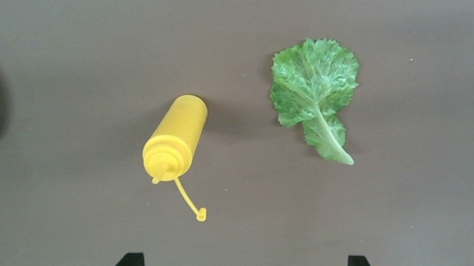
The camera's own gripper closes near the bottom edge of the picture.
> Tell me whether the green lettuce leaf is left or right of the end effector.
Right.
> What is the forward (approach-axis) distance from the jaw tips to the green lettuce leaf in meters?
0.281 meters.
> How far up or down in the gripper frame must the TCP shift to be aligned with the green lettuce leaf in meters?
0.085 meters up.
